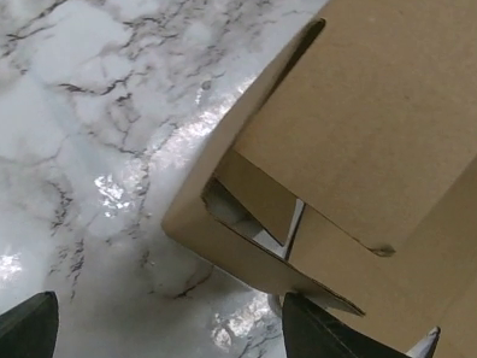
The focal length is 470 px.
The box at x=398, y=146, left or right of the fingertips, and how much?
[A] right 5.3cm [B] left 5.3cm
A
